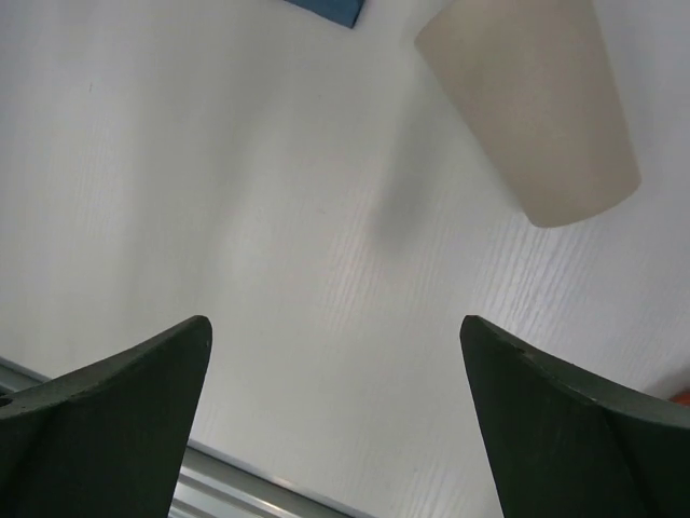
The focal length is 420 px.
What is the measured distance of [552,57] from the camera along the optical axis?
253 millimetres

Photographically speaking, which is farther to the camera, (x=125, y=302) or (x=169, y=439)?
(x=125, y=302)

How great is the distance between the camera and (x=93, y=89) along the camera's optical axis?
32.6 cm

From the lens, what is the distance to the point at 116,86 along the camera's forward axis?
0.321m

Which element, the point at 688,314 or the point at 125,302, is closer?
the point at 688,314

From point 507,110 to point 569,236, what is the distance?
91mm

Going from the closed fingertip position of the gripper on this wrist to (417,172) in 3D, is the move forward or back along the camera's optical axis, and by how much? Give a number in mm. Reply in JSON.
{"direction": "forward", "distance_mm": 135}

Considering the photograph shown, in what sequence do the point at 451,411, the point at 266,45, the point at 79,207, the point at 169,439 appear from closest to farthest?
the point at 169,439 < the point at 266,45 < the point at 451,411 < the point at 79,207

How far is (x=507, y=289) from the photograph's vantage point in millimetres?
289

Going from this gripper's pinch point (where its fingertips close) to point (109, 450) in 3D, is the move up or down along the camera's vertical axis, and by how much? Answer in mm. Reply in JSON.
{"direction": "down", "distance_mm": 17}

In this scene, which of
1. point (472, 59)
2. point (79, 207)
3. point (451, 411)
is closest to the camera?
point (472, 59)

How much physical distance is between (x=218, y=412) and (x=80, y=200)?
0.703 ft

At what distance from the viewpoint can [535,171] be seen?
268 millimetres

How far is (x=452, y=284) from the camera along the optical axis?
0.972ft

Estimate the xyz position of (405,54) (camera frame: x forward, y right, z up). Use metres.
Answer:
(0.271, 0.039, 0.134)

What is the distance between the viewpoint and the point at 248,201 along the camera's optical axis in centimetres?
31.7

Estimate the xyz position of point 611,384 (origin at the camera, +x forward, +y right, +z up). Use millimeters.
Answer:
(86, 55, -25)

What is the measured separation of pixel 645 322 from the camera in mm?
274

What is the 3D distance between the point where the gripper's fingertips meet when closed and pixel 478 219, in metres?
0.170

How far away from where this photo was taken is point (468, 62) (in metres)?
0.264

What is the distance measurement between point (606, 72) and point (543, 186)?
7.3 cm

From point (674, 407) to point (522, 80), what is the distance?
0.239m

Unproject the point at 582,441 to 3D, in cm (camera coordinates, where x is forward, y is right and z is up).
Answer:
(7.5, 4.3, -3.2)

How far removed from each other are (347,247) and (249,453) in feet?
0.675

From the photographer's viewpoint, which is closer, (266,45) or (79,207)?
(266,45)

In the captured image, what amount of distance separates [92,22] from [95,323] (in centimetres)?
24.5

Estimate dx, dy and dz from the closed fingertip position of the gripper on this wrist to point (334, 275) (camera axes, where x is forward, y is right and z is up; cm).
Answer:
(16.5, -0.4, 1.1)
